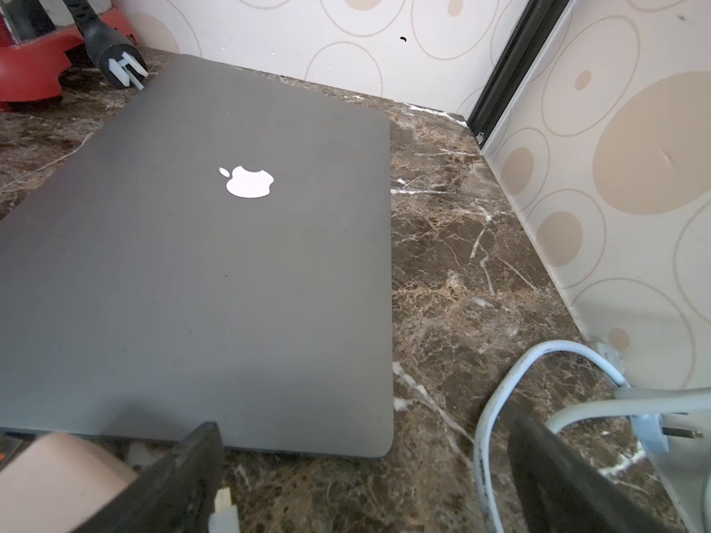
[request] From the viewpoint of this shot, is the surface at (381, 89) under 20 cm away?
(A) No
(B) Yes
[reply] (A) No
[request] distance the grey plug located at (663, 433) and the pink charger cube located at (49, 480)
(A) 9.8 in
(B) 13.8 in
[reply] (B) 13.8 in
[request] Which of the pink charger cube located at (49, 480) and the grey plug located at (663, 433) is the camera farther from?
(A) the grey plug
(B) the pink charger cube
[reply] (A) the grey plug
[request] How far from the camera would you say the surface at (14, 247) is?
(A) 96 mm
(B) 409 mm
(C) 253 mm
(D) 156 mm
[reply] (D) 156 mm
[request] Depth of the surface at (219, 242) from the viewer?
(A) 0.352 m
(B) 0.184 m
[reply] (B) 0.184 m
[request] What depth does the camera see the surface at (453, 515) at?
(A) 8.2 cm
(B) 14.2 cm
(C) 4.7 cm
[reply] (B) 14.2 cm
